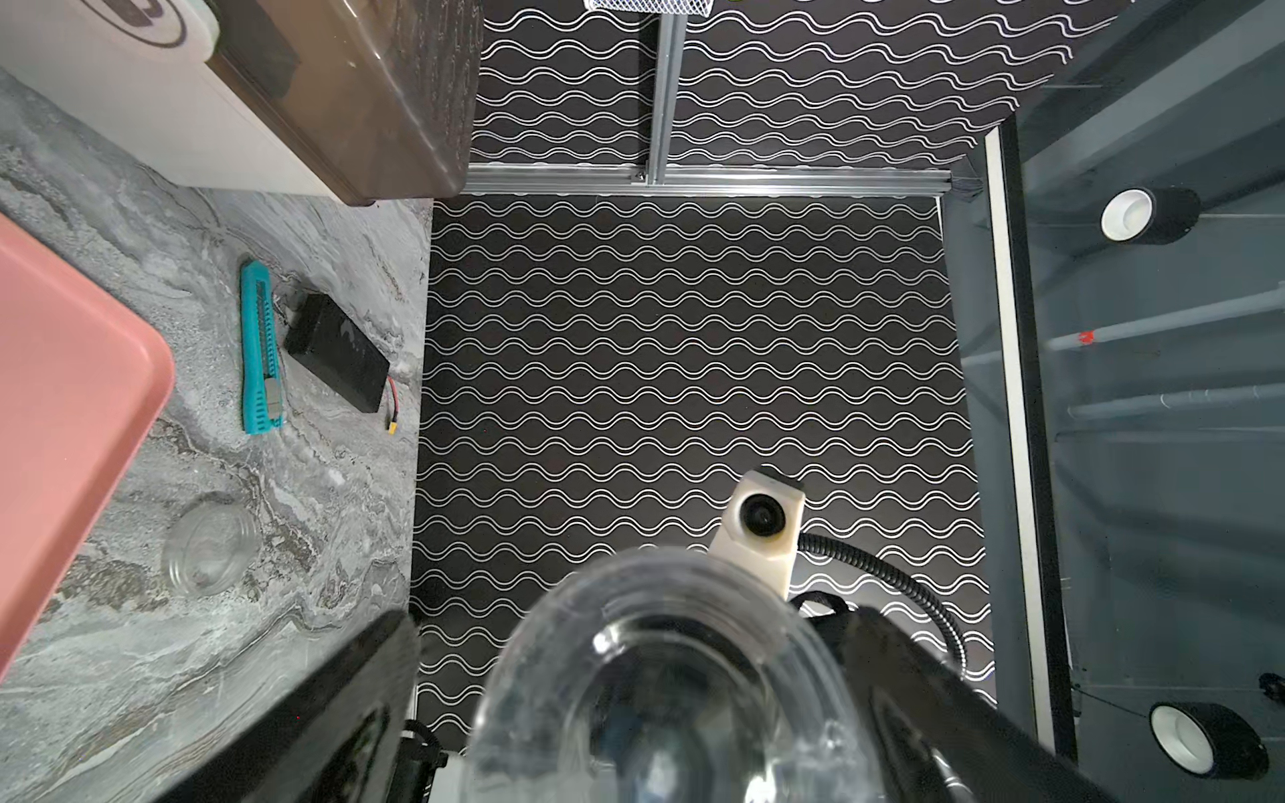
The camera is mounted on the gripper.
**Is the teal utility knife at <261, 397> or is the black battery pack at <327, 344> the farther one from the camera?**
black battery pack

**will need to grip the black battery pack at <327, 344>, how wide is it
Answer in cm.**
6.4

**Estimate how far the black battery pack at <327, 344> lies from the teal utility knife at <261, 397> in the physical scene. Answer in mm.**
83

